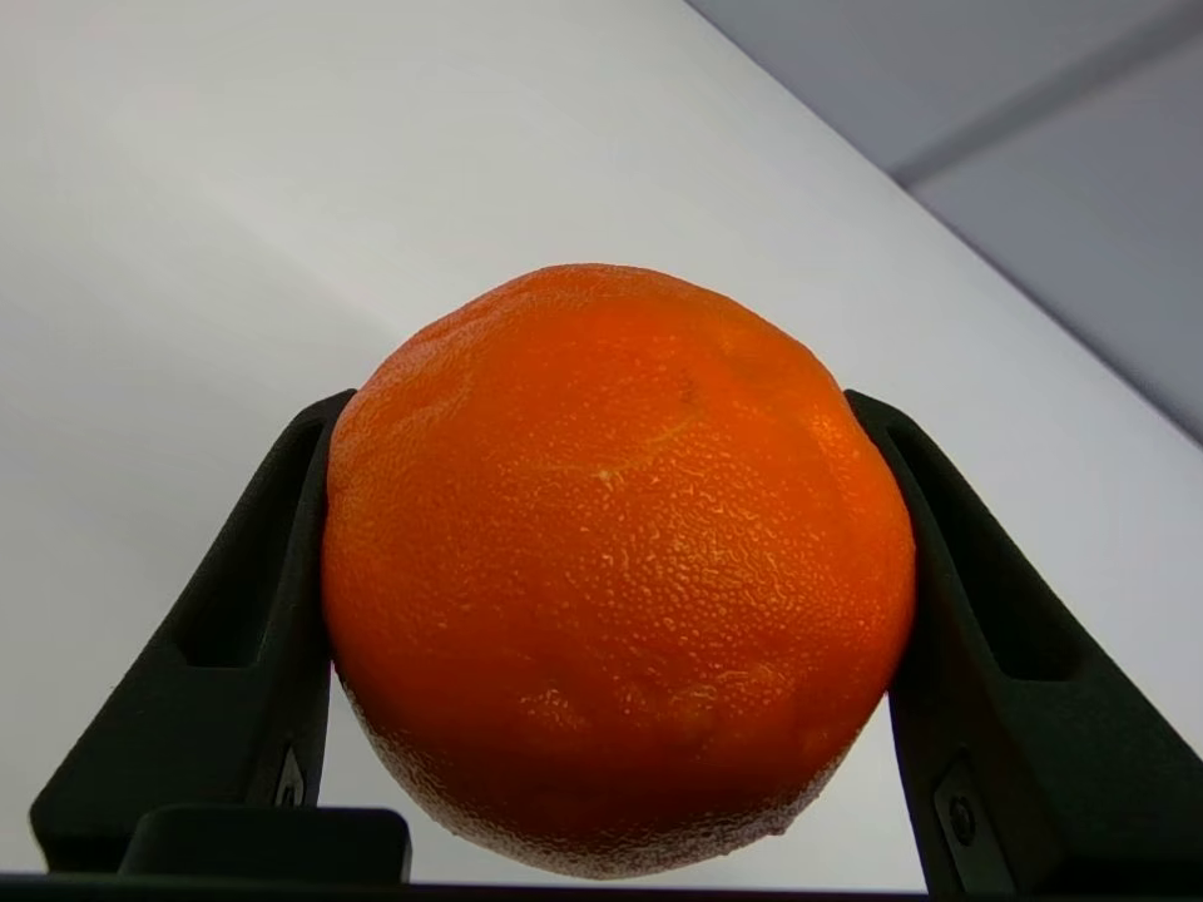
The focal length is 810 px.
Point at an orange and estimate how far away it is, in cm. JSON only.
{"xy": [620, 534], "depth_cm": 7.4}
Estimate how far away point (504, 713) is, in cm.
7.6
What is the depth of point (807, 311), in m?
0.286
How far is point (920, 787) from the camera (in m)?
0.090
